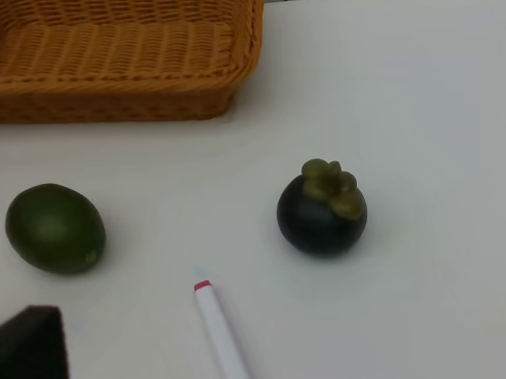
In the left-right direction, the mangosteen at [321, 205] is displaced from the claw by 2.3 centimeters to the right.
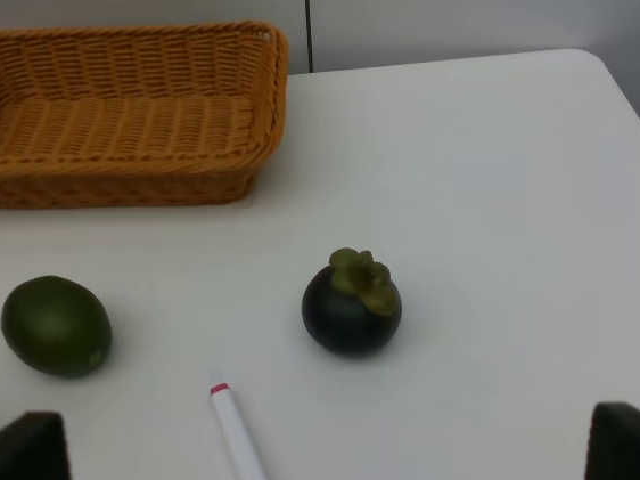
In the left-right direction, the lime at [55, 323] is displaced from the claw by 15.1 centimeters to the left.
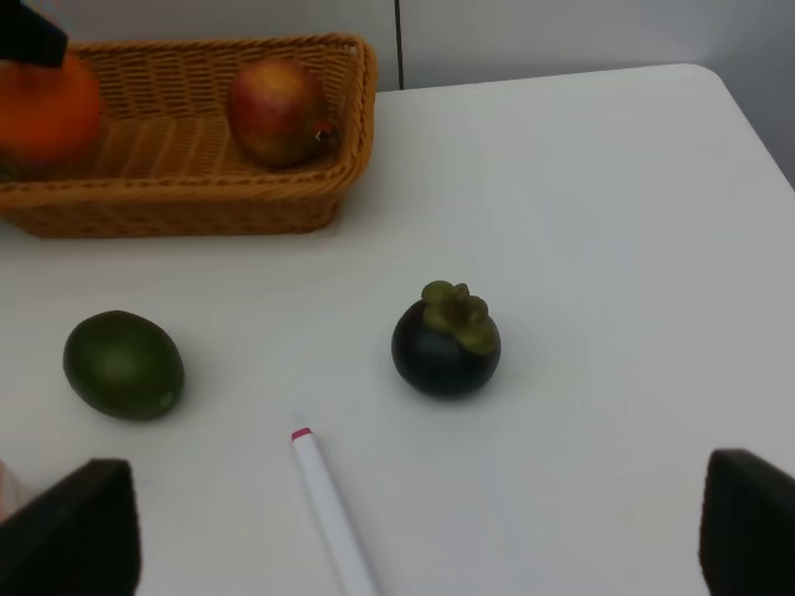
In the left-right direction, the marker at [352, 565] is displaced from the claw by 2.5 centimeters to the left.
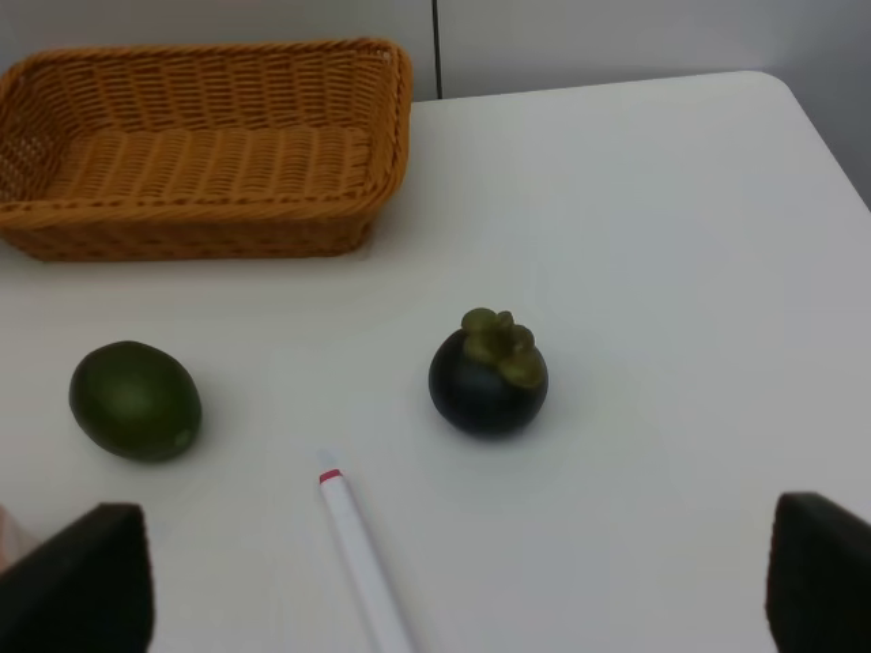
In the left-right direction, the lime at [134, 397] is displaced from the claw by 15.1 centimeters to the left.
